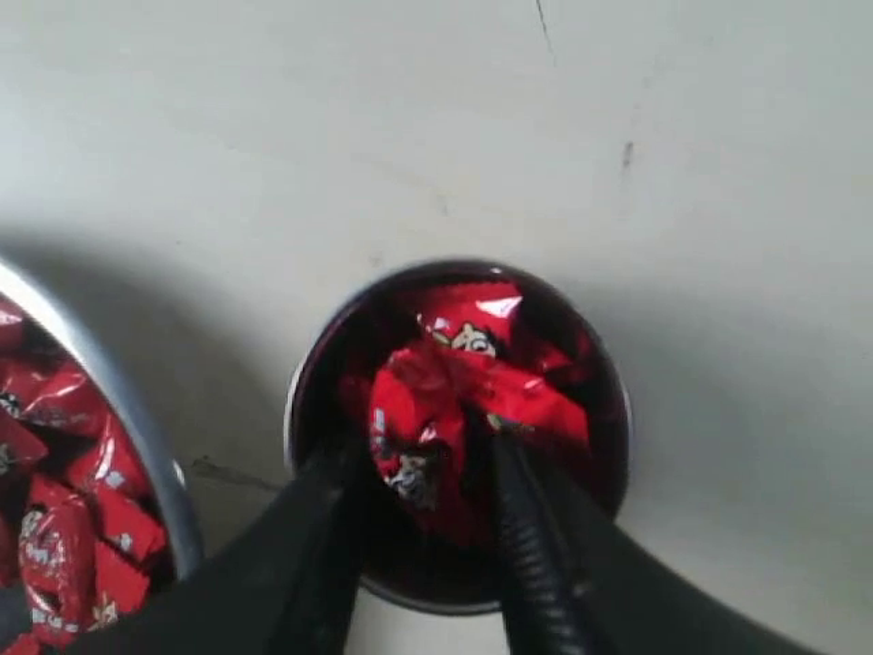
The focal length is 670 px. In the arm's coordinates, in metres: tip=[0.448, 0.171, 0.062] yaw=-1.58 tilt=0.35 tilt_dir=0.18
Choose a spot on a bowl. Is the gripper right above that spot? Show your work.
Bowl: pixel (423, 573)
Where the gripper would land: (433, 468)
Offset right in the picture ≈ -0.002 m
Offset up in the picture ≈ -0.022 m
Picture right, in the arm's axes = (cos(yaw), sin(yaw)) = (cos(-1.58), sin(-1.58)) = (-0.009, -1.000)
Picture up, in the arm's axes = (-sin(yaw), cos(yaw)) = (1.000, -0.009)
Move = offset right * picture right + offset up * picture up = -0.002 * (-0.009, -1.000) + (-0.022) * (1.000, -0.009) = (-0.022, 0.002) m
New position = tip + move = (0.448, 0.171) + (-0.022, 0.002) = (0.426, 0.173) m
Length of the move = sqrt((-0.022)^2 + 0.002^2) = 0.022 m
Lined up (within 0.02 m)? 0.022 >= 0.02, so no
